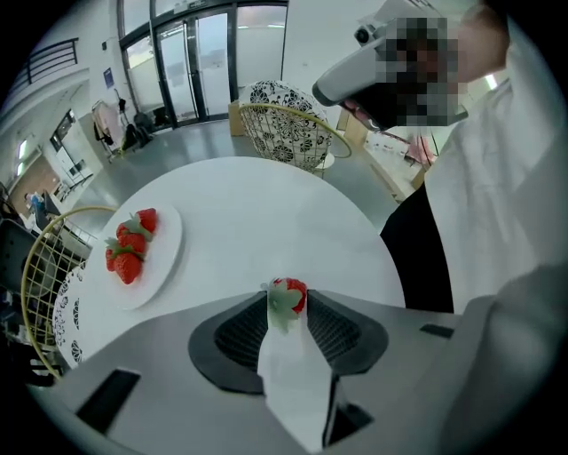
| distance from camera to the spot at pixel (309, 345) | 9 cm |
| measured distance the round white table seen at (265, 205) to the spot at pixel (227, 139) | 229 cm |
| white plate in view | true |
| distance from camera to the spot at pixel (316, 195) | 20 cm |
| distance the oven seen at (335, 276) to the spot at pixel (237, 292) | no oven in this image |
